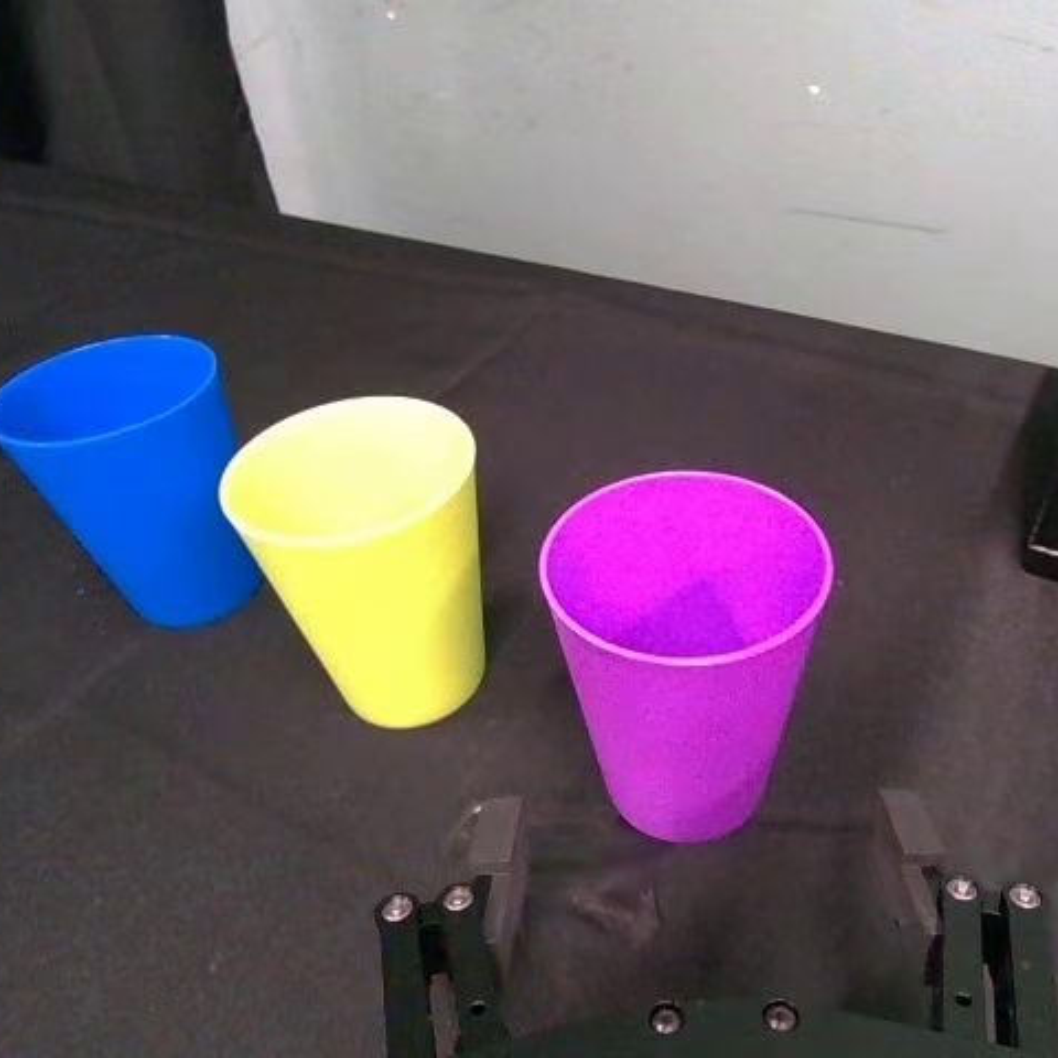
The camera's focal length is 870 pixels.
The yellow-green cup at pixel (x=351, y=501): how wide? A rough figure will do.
6 cm.
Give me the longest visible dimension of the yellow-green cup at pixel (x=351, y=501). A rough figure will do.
9 cm.
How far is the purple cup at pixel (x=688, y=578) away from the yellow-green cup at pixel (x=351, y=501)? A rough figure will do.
10 cm.
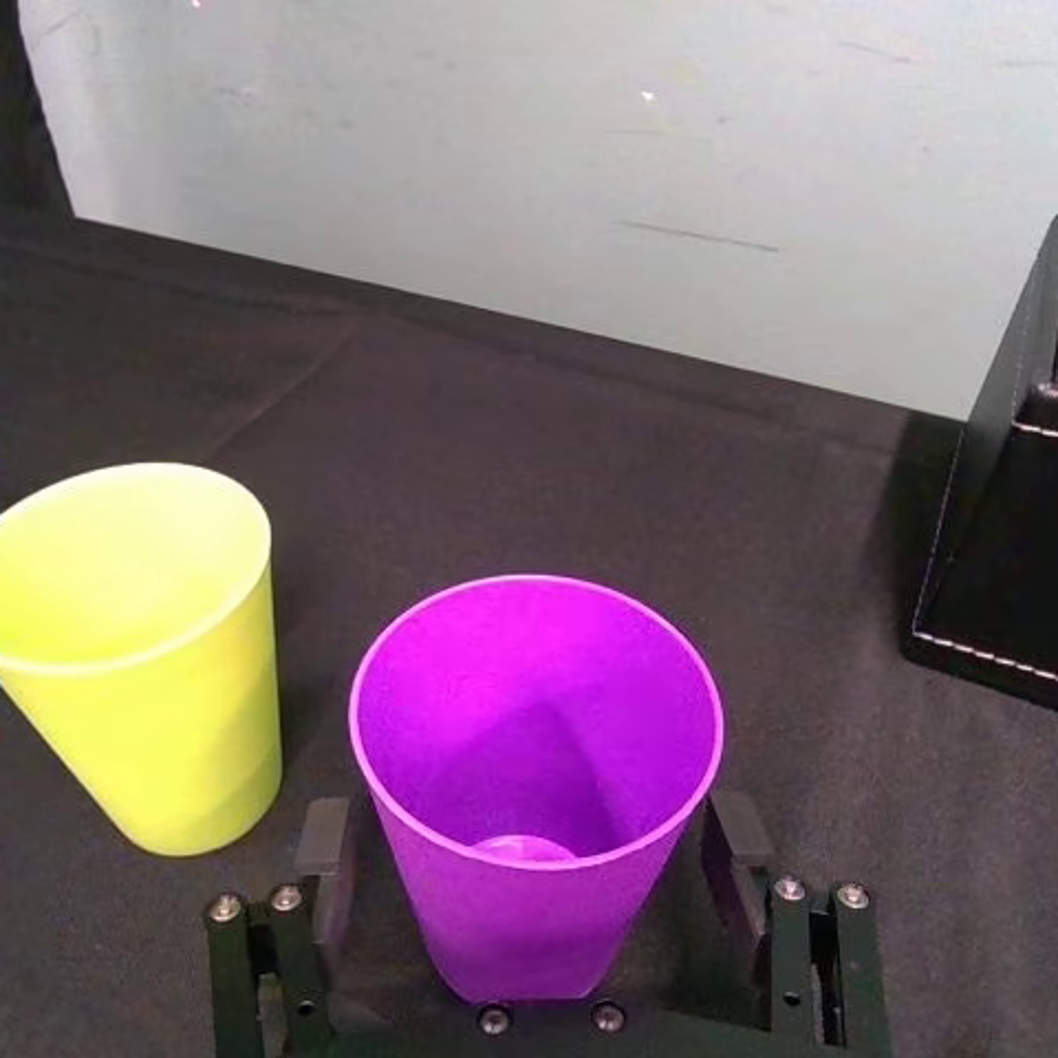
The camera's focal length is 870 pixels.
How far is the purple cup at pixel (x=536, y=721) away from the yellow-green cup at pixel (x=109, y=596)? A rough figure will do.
11 cm.
